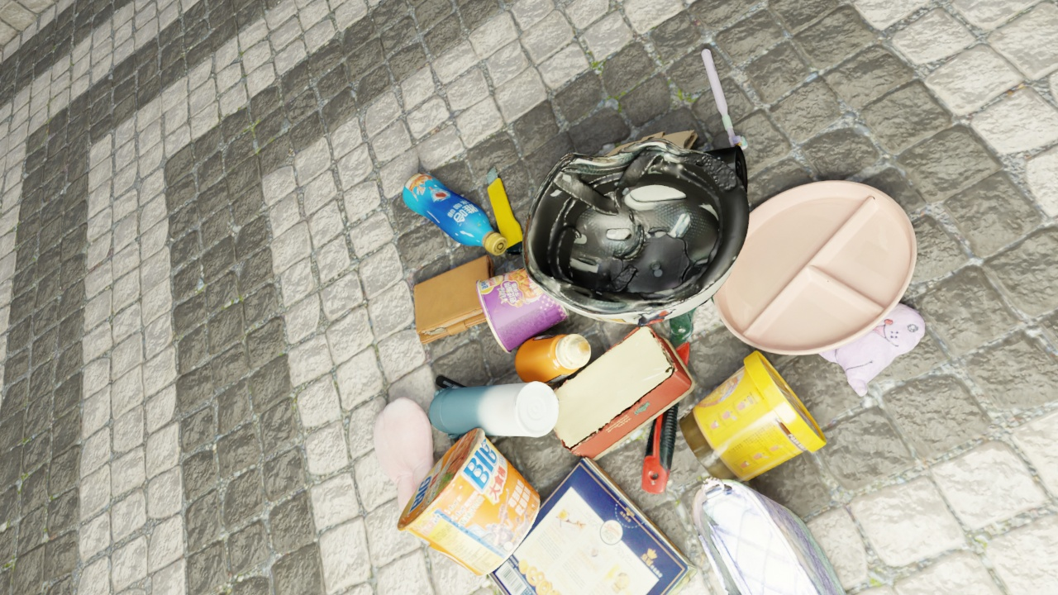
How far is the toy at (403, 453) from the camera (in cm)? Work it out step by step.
Opposite edges: (405, 397), (402, 509)
True span ≈ 15.2 cm
Apparent span = √((405 − 402)² + (509 − 397)²) = 112 px
Focal length ≈ 760 px
Distance from the camera = focal length × true span ÷ apparent span = 760 × 15.2 ÷ 112 = 103.1 cm
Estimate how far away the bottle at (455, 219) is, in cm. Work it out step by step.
Opposite edges: (405, 182), (506, 250)
True span ≈ 18.7 cm
Apparent span = √((506 − 405)² + (250 − 182)²) = 122 px
Distance from the camera = focal length × true span ÷ apparent span = 760 × 18.7 ÷ 122 = 116.5 cm
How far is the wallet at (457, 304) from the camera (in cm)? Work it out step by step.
Opposite edges: (414, 308), (492, 274)
True span ≈ 12.6 cm
Apparent span = √((492 − 414)² + (308 − 274)²) = 85 px
Distance from the camera = focal length × true span ÷ apparent span = 760 × 12.6 ÷ 85 = 112.7 cm
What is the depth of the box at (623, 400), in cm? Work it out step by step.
Opposite edges: (558, 438), (676, 350)
True span ≈ 17.7 cm
Apparent span = √((676 − 558)² + (438 − 350)²) = 147 px
Distance from the camera = focal length × true span ÷ apparent span = 760 × 17.7 ÷ 147 = 91.5 cm
